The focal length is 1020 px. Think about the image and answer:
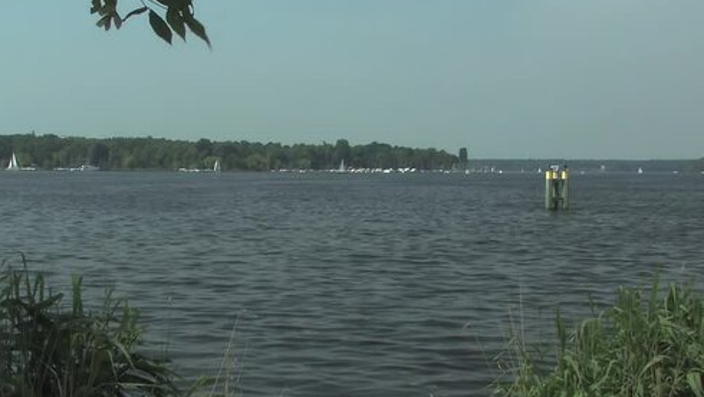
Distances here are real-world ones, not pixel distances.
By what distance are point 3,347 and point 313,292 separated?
14.8 metres

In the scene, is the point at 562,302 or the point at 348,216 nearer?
the point at 562,302

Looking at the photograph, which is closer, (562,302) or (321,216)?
(562,302)

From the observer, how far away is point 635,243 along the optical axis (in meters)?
35.8

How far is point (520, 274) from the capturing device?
25.2 metres

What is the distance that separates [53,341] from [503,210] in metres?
58.9

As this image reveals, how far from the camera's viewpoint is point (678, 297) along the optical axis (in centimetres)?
737

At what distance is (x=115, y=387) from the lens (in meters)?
6.27

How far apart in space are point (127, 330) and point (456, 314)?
1135 cm

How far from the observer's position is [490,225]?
156 feet

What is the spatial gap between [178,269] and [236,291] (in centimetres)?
458

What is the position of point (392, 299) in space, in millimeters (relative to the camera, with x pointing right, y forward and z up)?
(794, 19786, -1964)

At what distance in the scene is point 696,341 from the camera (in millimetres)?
6762

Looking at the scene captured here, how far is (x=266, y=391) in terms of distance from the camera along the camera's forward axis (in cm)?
1149

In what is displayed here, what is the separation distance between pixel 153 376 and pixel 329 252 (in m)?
24.5

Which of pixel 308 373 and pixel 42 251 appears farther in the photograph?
pixel 42 251

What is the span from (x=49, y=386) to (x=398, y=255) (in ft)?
79.4

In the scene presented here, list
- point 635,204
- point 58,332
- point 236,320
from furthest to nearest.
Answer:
point 635,204 > point 236,320 > point 58,332

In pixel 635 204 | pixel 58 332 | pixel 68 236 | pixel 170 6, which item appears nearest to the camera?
pixel 170 6

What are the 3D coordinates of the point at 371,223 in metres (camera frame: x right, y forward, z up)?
(0.90, 47.29, -1.17)

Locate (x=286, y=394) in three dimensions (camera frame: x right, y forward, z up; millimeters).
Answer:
(-730, 11384, -2190)

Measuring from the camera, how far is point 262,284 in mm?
22417

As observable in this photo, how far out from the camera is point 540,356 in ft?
26.2
